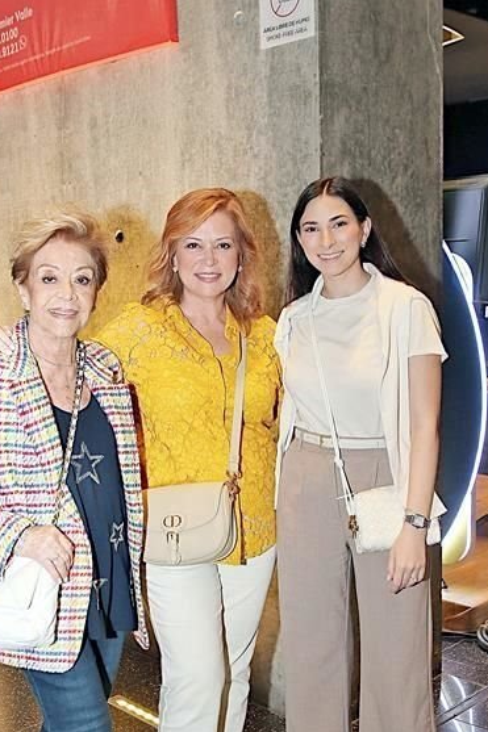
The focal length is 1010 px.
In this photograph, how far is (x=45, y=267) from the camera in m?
1.97

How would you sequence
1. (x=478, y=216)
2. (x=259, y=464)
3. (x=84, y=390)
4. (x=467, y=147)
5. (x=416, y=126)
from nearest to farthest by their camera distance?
1. (x=84, y=390)
2. (x=259, y=464)
3. (x=416, y=126)
4. (x=478, y=216)
5. (x=467, y=147)

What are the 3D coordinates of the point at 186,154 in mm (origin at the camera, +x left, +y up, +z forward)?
(194, 705, 3392)

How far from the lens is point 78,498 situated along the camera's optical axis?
1983mm

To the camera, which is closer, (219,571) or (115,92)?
(219,571)

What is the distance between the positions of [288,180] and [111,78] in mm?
993

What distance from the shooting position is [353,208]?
225 cm

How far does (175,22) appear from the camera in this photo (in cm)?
338

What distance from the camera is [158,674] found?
138 inches

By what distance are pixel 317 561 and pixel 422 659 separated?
316 mm

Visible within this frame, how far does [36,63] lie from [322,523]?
8.18 ft

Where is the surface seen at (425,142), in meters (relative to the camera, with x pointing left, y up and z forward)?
(-0.58, 0.72, 3.30)

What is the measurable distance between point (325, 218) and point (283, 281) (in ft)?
3.04

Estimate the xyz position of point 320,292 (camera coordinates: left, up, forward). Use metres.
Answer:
(-0.17, 0.17, 2.34)

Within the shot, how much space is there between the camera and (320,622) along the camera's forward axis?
91.9 inches

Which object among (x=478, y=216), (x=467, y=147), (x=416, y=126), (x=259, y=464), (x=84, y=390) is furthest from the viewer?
(x=467, y=147)

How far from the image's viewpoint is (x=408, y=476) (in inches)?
86.2

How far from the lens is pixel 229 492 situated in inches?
89.3

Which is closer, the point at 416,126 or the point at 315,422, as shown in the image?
the point at 315,422

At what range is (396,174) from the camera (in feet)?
10.5

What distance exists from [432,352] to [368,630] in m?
0.65

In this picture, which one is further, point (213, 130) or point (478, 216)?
point (478, 216)

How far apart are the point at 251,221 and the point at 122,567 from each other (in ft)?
4.64
